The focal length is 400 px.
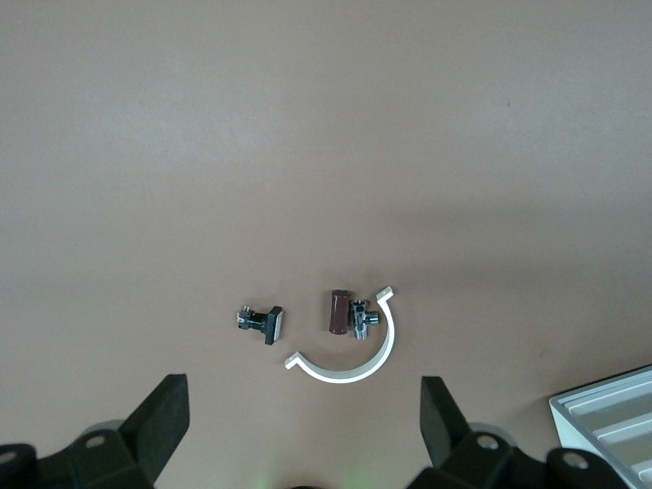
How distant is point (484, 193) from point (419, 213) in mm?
97

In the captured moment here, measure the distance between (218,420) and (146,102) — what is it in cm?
49.6

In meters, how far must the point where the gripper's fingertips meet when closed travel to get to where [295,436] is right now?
0.546

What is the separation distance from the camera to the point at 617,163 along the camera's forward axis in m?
0.558

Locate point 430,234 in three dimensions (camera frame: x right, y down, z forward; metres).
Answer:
(0.148, -0.021, 0.577)

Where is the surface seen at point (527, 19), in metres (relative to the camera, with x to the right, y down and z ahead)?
(0.262, -0.303, 0.517)

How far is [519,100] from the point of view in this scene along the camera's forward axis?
53.8 cm

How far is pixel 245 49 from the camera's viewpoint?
0.521 m

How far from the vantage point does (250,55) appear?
523mm

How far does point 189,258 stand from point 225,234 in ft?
0.213

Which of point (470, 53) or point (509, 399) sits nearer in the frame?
point (470, 53)

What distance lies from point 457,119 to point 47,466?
559 millimetres

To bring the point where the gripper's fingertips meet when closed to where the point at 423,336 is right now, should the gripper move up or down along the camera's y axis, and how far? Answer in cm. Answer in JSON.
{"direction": "down", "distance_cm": 7.4}

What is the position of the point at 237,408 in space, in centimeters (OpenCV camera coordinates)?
(-14.8, 25.7, 63.6)

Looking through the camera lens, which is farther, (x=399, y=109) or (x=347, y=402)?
(x=347, y=402)

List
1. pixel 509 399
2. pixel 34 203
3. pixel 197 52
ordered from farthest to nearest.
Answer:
pixel 509 399 → pixel 34 203 → pixel 197 52

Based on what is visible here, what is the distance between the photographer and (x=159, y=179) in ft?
1.828

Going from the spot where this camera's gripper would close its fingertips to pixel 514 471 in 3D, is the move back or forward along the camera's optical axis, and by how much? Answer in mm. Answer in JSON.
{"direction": "back", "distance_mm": 65}

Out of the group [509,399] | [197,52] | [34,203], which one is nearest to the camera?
[197,52]

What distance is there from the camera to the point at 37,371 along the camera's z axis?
2.030 ft

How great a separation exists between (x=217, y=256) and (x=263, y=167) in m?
0.147

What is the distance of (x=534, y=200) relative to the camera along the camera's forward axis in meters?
0.568

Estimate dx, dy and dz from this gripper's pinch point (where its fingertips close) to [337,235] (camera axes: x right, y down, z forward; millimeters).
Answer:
(23, -81, 412)

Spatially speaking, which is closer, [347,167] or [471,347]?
[347,167]

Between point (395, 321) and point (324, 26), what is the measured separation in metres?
0.427

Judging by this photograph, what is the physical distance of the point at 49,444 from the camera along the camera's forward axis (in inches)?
25.47

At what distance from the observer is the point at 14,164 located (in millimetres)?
550
